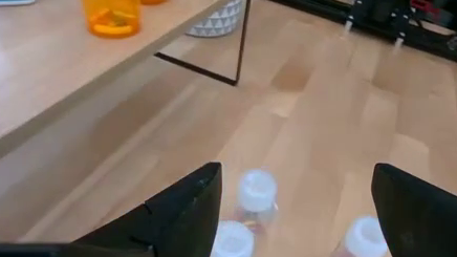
Which should a helper touch first if told to work through the objects from right to left in this photo, the small white-capped bottle at 357,254 or the white cap at 234,238?
the small white-capped bottle
Say the small white-capped bottle at 357,254 is blown rightward. Does it drift toward the middle or the edge of the image?
the edge
